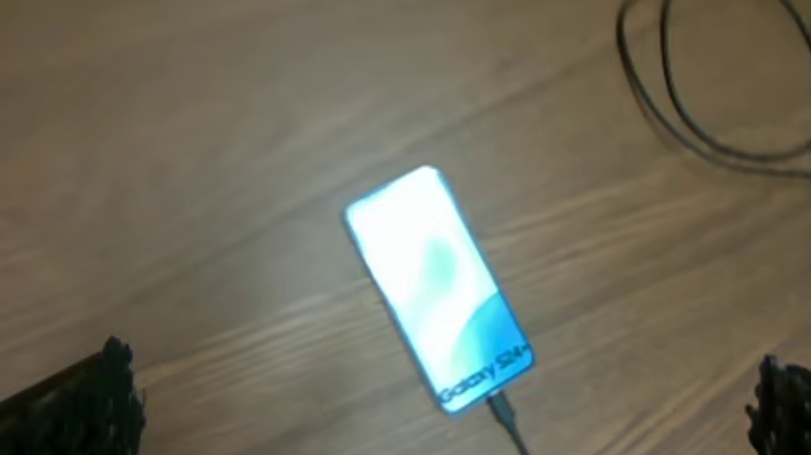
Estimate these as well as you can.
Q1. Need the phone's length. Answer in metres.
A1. Approximately 0.159 metres.

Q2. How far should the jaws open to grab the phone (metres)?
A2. Approximately 0.075 metres.

